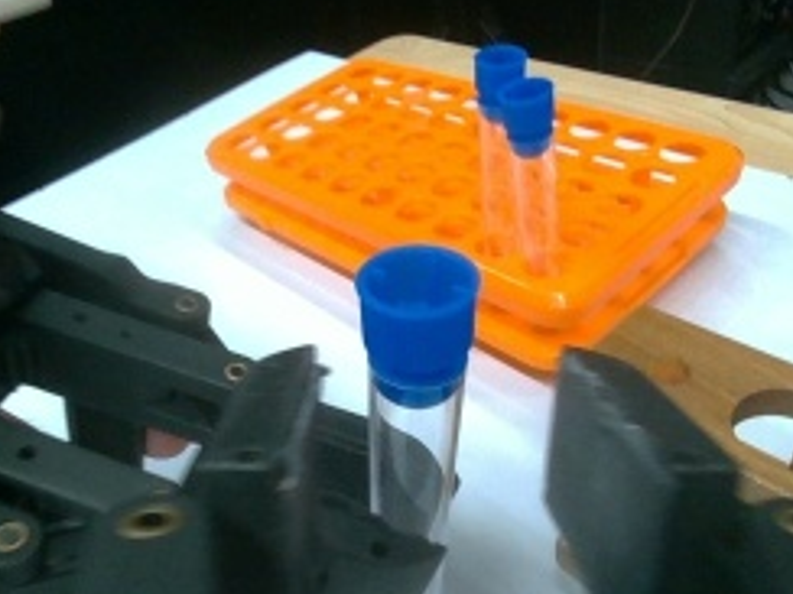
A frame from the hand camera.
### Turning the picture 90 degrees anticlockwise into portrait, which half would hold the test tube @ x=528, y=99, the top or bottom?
Top.

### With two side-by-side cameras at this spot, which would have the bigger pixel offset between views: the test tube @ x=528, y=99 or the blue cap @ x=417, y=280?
The blue cap.

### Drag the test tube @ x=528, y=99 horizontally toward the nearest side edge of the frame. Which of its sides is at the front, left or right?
Right.

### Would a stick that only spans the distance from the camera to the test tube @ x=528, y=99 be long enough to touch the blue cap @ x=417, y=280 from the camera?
Yes.

